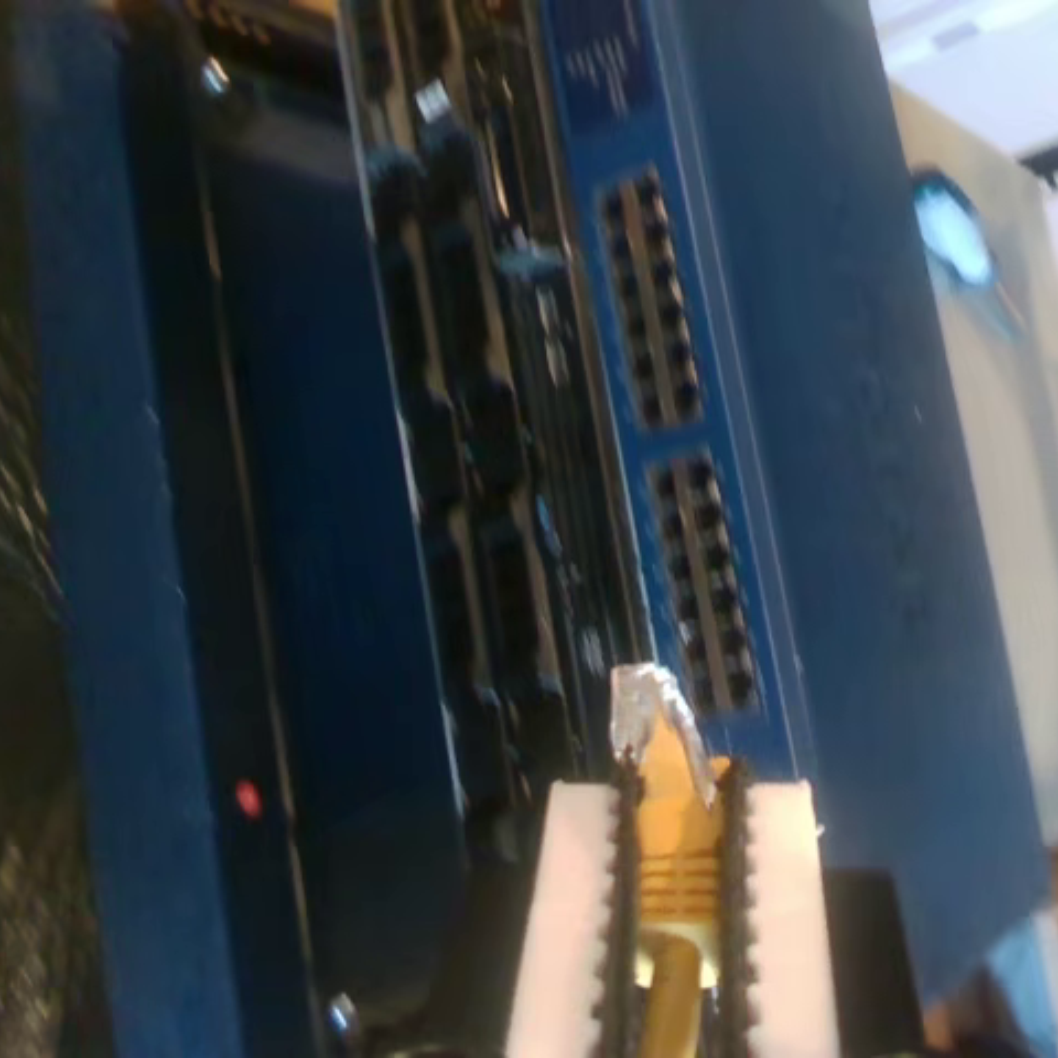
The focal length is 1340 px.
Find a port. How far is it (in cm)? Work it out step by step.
Position in the image: (704, 578)
Opposite edges: (680, 458), (727, 712)
Span in the image = √((727 − 680)² + (712 − 458)²) = 258 px
True span ≈ 8.4 cm
Distance from the camera = focal length × true span ÷ span in the image = 1340 × 8.4 ÷ 258 = 43.6 cm
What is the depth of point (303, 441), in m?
0.580
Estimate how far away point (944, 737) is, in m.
0.525
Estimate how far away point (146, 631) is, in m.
0.538
